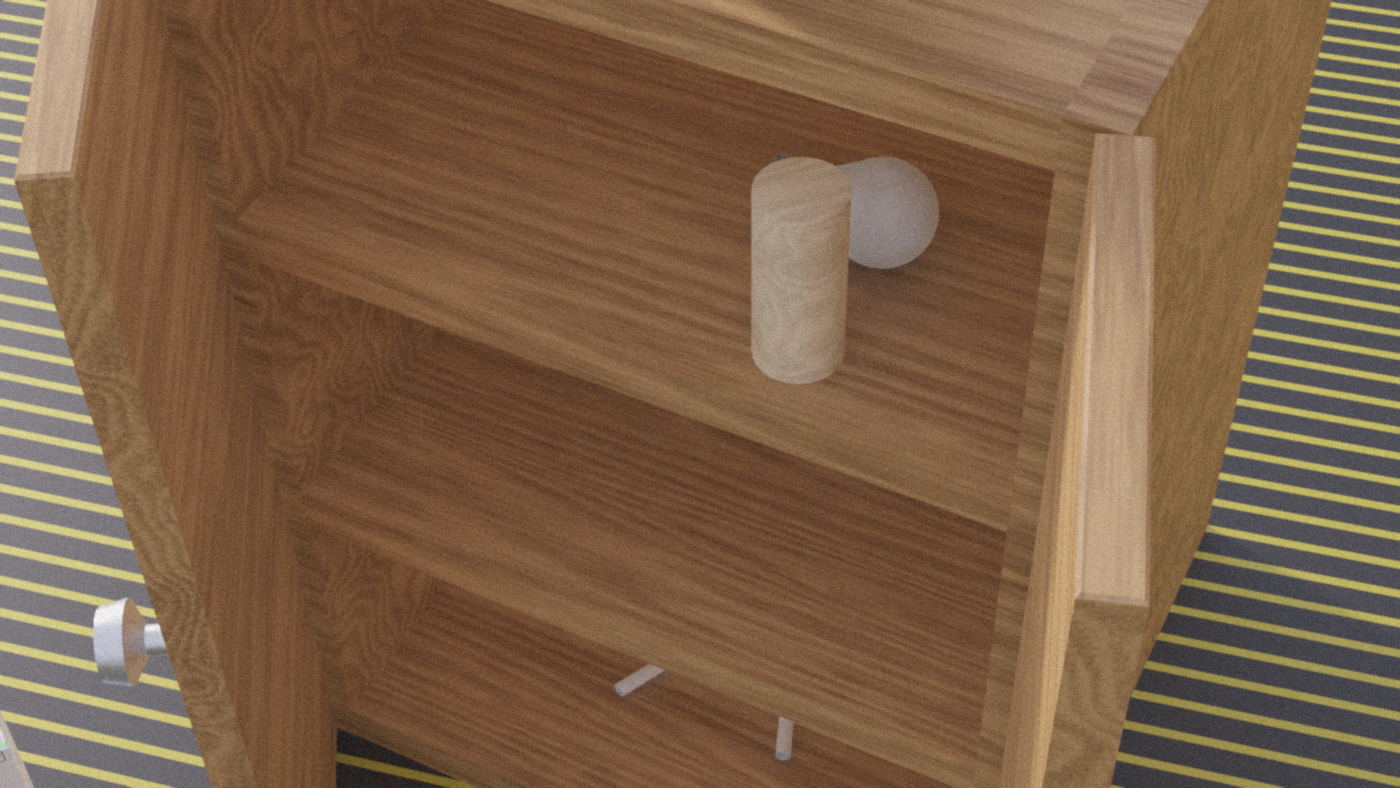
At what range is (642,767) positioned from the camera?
34.21 inches

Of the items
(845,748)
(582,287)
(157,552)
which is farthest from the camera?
(845,748)

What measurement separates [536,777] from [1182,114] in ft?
1.408

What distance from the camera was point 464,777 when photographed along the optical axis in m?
0.883

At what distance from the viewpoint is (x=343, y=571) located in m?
0.843

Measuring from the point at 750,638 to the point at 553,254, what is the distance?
15.7cm

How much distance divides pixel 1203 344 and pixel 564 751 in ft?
1.014

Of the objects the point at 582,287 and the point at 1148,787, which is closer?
the point at 582,287

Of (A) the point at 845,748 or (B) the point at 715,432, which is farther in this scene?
(A) the point at 845,748

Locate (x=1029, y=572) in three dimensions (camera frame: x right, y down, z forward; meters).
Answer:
(0.096, 0.052, 0.626)

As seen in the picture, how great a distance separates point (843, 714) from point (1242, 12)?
0.269m

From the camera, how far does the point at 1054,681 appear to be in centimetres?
45.0

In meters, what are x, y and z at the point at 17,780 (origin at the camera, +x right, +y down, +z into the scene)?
(-0.232, 0.131, 0.731)

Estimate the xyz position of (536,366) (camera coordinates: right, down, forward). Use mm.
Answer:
(-64, -11, 836)

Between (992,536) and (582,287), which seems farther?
(992,536)

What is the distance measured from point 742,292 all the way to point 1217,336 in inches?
8.18

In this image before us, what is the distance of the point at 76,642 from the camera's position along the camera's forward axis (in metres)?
0.939

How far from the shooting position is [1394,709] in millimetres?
903

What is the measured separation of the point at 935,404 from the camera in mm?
631

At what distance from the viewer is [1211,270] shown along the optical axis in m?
0.706

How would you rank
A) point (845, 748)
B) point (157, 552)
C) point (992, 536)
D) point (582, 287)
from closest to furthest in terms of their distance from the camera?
point (157, 552) < point (582, 287) < point (992, 536) < point (845, 748)

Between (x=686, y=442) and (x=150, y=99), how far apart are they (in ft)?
0.891

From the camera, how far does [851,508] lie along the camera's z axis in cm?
78.3
